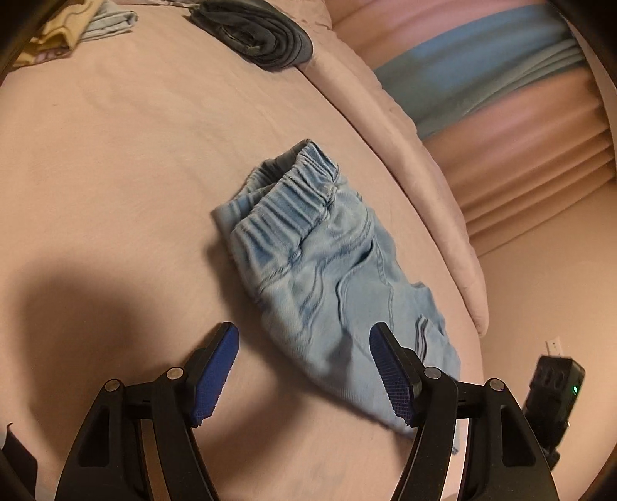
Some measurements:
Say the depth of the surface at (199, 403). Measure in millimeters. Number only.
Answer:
61
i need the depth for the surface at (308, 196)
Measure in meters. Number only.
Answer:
0.146
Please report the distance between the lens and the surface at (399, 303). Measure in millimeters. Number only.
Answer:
255
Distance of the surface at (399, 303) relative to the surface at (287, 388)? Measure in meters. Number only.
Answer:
0.169
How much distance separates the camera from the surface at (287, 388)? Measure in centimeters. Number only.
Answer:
13.8
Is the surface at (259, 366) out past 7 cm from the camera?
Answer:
yes
